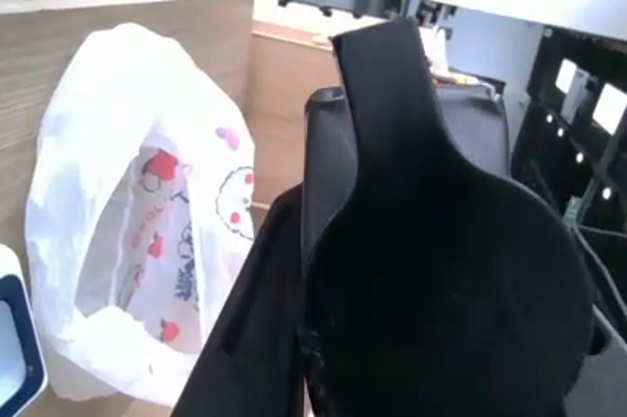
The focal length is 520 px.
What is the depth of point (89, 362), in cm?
43.7
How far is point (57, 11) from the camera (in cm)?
35.9
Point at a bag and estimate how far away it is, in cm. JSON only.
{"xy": [140, 230], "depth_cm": 54.7}
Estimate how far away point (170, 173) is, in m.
0.531
